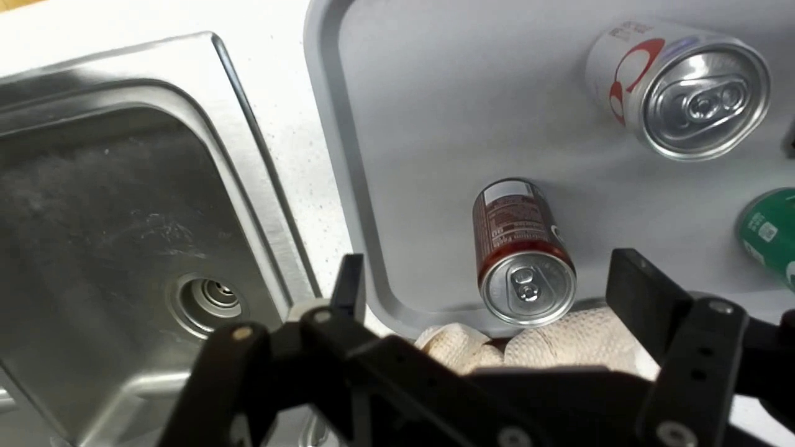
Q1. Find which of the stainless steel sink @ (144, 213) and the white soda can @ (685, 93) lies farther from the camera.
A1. The stainless steel sink.

